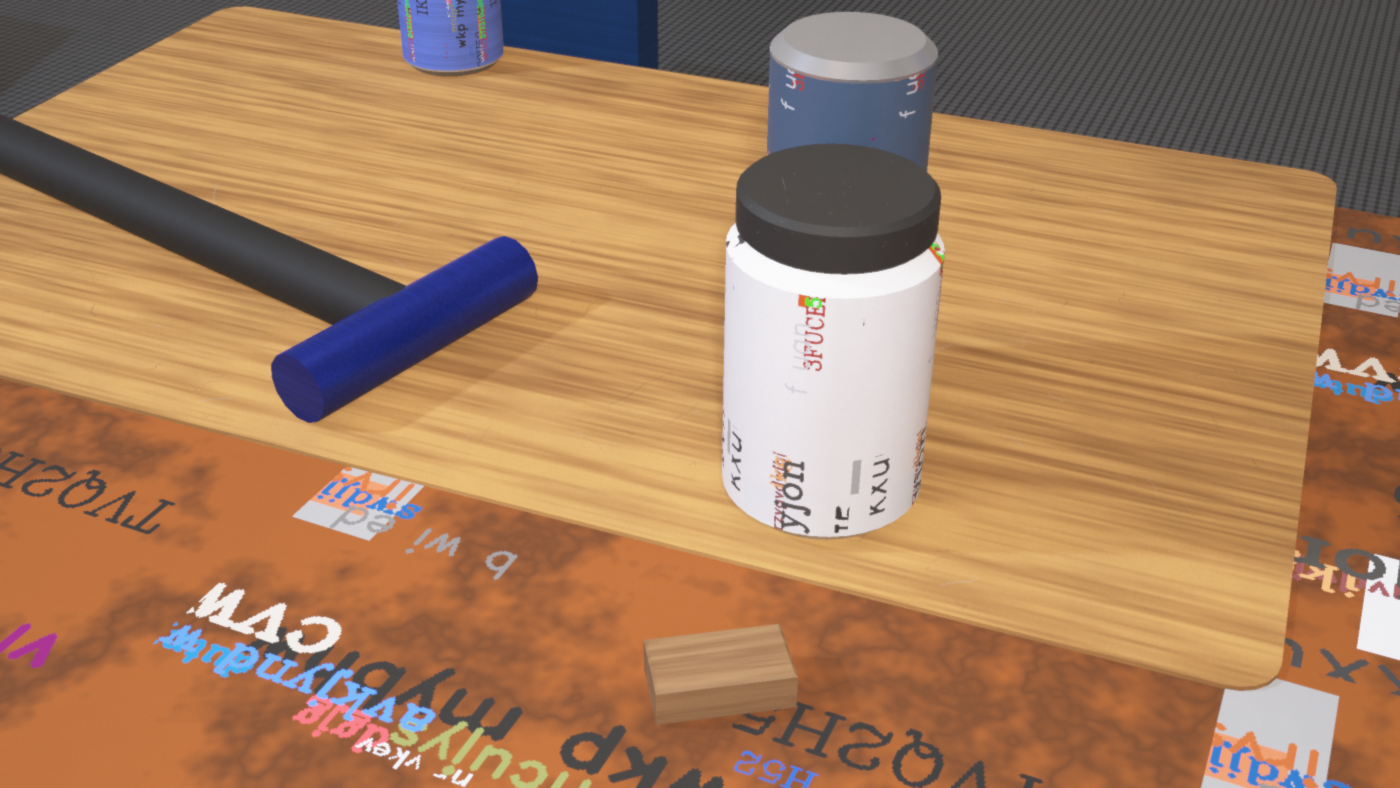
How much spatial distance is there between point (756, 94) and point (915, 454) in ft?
1.17

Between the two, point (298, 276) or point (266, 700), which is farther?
point (298, 276)

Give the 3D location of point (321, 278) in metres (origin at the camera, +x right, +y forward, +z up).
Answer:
(-0.142, 0.588, 0.043)

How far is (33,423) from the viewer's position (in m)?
0.55

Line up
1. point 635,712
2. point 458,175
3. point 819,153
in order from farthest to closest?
1. point 458,175
2. point 819,153
3. point 635,712

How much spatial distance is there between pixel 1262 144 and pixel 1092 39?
1.532 ft

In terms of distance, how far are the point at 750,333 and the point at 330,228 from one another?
27.8cm

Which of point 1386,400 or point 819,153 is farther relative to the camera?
point 1386,400

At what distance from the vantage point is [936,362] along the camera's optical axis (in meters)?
0.58

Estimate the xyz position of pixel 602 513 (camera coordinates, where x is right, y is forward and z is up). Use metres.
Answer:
(-0.032, 0.506, -0.039)

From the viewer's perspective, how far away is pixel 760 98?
0.80 meters

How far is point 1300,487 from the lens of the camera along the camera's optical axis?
521 mm

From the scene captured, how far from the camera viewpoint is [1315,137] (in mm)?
2377

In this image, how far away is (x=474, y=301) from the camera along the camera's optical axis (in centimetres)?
58.5

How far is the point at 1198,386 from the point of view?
22.51 inches

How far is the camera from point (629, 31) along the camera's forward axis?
200.8 cm

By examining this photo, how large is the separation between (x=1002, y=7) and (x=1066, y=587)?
8.312 feet
